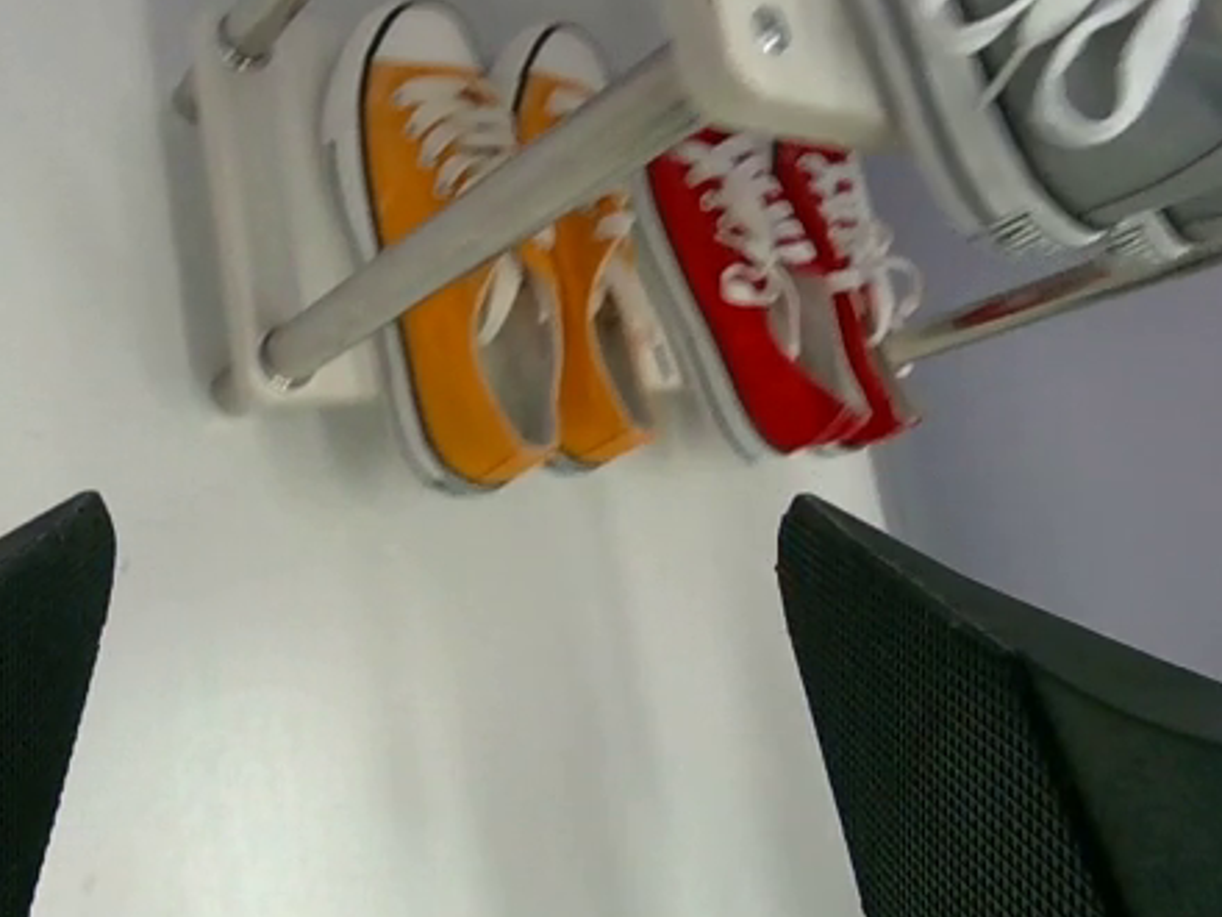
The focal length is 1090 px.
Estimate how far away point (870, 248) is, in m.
0.666
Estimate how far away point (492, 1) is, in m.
0.719
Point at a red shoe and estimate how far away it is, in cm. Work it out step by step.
Position in the image: (723, 237)
Edge pixels: (670, 331), (795, 277)
Size in pixels = √((795 - 670)² + (331 - 277)²) = 136 px
Physical size ≈ 7.5 cm
Distance = focal length × physical size / size in pixels = 1090 × 7.5 / 136 = 60.1 cm
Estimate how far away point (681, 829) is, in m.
0.621
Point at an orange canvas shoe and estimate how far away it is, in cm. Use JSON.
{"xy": [415, 120], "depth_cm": 51.0}
